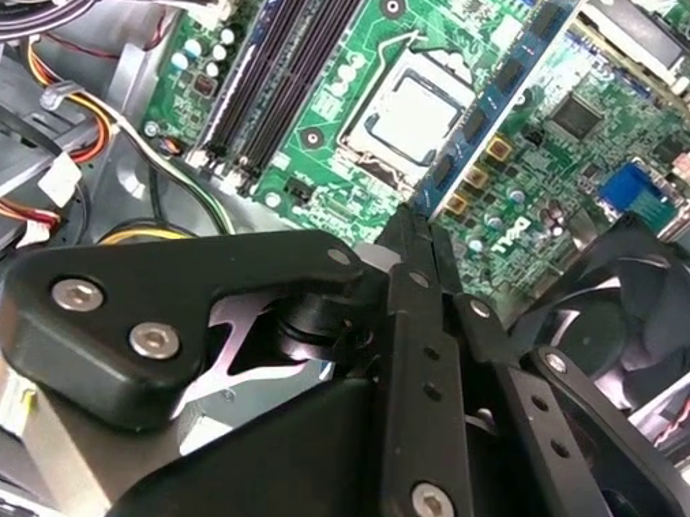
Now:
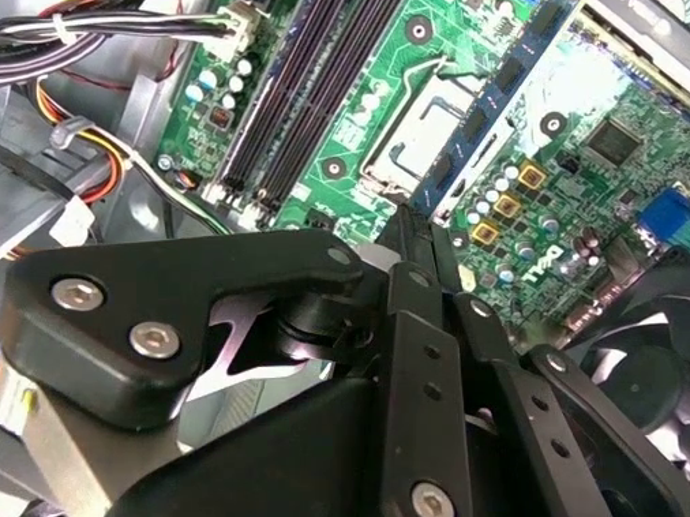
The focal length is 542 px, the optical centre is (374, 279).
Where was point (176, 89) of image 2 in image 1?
[163, 58]
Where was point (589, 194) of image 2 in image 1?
[554, 167]
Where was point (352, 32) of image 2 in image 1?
[329, 5]
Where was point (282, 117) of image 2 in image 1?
[264, 87]
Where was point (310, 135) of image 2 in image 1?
[289, 105]
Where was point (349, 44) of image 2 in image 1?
[327, 17]
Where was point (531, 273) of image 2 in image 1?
[500, 244]
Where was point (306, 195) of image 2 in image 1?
[285, 164]
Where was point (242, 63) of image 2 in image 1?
[225, 32]
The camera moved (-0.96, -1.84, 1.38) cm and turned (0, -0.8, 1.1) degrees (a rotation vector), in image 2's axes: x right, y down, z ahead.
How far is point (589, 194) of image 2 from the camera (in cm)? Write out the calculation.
In image 1: (554, 167)
Lens distortion: small
Corrected for the turn = (554, 167) rotated by (0, 0.8, -1.1) degrees = (560, 163)
Parallax in y = 163 − 194 = -31 px
Pixels from centre = 163 − 279 = -116 px
Depth = (focal length × move down − pixels from centre × move ahead) ÷ parallax = (542 × (-1.84) − (-116) × 1.38) ÷ (-31) = (-997.28 − (-160.08)) ÷ (-31) = -837.2 ÷ (-31) = 27.0 cm
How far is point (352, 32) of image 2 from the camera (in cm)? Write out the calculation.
In image 1: (329, 5)
Lens distortion: small
Corrected for the turn = (329, 5) rotated by (0, 0.8, -1.1) degrees = (331, 6)
Parallax in y = 6 − 32 = -26 px
Pixels from centre = 6 − 279 = -273 px
Depth = (focal length × move down − pixels from centre × move ahead) ÷ parallax = (542 × (-1.84) − (-273) × 1.38) ÷ (-26) = (-997.28 − (-376.74)) ÷ (-26) = -620.54 ÷ (-26) = 23.9 cm
